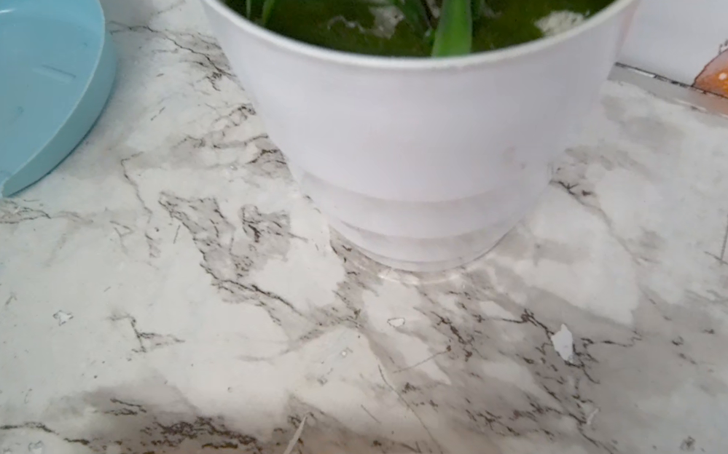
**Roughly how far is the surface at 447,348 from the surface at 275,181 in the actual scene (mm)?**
approximately 111 millimeters

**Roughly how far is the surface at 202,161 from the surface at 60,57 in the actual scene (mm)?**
approximately 115 millimeters

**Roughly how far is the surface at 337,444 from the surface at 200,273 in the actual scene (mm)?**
approximately 92 millimeters

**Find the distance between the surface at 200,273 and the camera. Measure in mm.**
approximately 216 millimeters

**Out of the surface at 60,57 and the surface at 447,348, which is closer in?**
the surface at 447,348

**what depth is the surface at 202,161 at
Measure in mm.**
approximately 251 millimeters

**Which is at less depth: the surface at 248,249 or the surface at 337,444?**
the surface at 337,444

